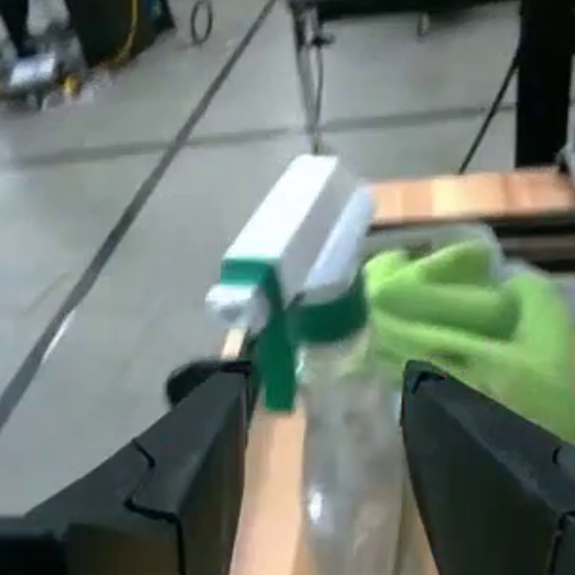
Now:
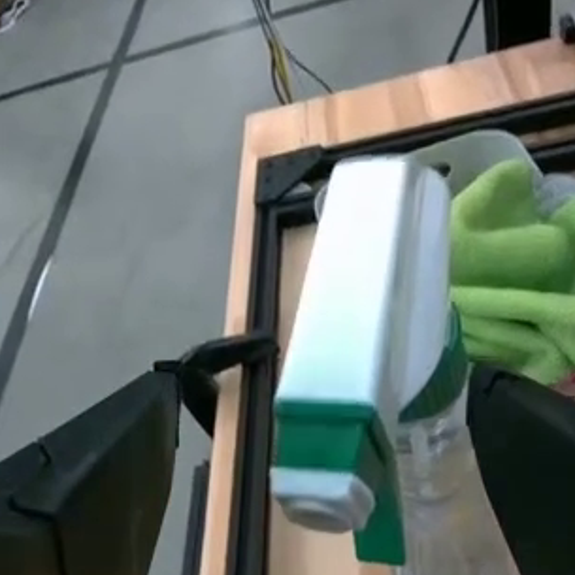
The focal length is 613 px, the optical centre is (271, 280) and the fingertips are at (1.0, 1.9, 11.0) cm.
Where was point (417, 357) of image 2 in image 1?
[325, 267]
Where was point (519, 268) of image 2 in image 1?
[462, 315]
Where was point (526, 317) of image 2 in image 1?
[458, 350]
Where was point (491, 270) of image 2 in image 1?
[440, 313]
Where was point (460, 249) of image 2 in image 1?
[416, 293]
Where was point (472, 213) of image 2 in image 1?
[434, 270]
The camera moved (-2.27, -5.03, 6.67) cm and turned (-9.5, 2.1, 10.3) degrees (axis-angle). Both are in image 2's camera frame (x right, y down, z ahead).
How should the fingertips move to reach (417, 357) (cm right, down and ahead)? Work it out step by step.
Match in image 1: (325, 267)
Lens distortion: small
Without the rotation = (325, 267) rotated by (9.5, -2.1, -10.3) degrees = (291, 157)
Shift in y = 157 - 357 = -200 px
Pixels from centre = 157 - 280 = -123 px
Depth = (focal length · move down - pixels from centre · move ahead) / shift = (613 · (-5.03) - (-123) · 6.67) / (-200) = (-3083.39 - (-820.41)) / (-200) = -2262.98 / (-200) = 11.3 cm
Right of the camera = (x - centre x) · depth / focal length = (417 - 271) · 11.3 / 613 = 2.7 cm
Down from the camera = (y - centre y) · depth / focal length = (357 - 280) · 11.3 / 613 = 1.4 cm
Offset = (right, down, depth) - fingertips = (2.7, 1.4, 11.3) - (1.0, 1.9, 11.0) = (1.7, -0.5, 0.3) cm
Between the fingers? yes
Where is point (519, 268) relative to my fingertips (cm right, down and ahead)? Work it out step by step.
Match in image 1: (462, 315)
Lens distortion: small
Without the rotation = (462, 315) rotated by (9.5, -2.1, -10.3) degrees = (433, 181)
Shift in y = 181 - 268 = -87 px
Pixels from centre = 181 - 280 = -99 px
Depth = (focal length · move down - pixels from centre · move ahead) / shift = (613 · (-5.03) - (-99) · 6.67) / (-87) = (-3083.39 - (-660.33)) / (-87) = -2423.06 / (-87) = 27.9 cm
Right of the camera = (x - centre x) · depth / focal length = (519 - 271) · 27.9 / 613 = 11.3 cm
Down from the camera = (y - centre y) · depth / focal length = (268 - 280) · 27.9 / 613 = -0.5 cm
Offset = (right, down, depth) - fingertips = (11.3, -0.5, 27.9) - (1.0, 1.9, 11.0) = (10.3, -2.4, 16.9) cm
Between the fingers? no
